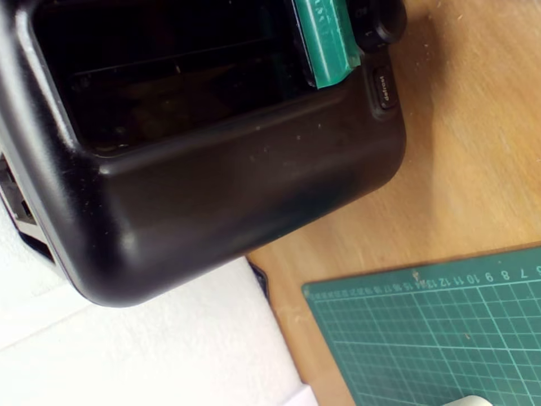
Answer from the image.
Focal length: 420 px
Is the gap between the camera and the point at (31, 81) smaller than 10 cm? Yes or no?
no
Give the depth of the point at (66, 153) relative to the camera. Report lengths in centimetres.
15.7
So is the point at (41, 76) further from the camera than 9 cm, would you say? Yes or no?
yes
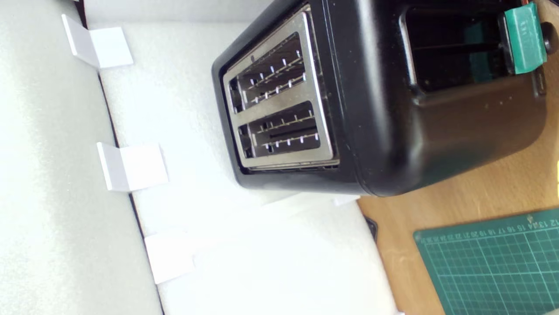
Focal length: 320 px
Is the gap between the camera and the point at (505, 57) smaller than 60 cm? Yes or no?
yes
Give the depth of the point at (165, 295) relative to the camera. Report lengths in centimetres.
39.6
